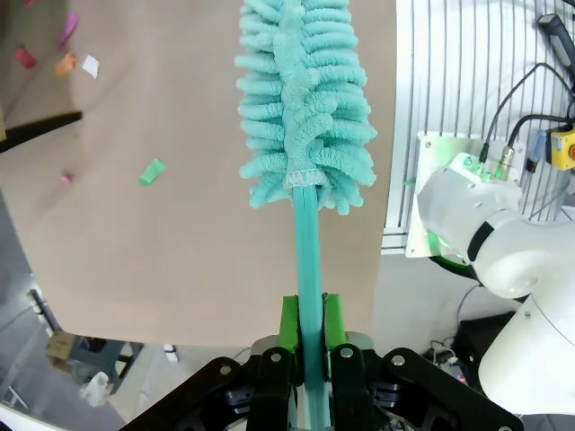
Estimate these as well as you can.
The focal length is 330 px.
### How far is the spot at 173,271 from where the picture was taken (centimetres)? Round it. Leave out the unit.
46

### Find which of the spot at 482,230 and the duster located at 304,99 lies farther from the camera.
spot at 482,230

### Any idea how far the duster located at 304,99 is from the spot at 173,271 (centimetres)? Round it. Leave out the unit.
40

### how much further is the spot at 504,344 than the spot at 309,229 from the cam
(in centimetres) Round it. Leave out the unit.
17

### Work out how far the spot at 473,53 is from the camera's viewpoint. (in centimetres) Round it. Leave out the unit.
45

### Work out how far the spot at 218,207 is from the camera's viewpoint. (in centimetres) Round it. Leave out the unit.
42

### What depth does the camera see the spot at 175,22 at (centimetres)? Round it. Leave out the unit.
31

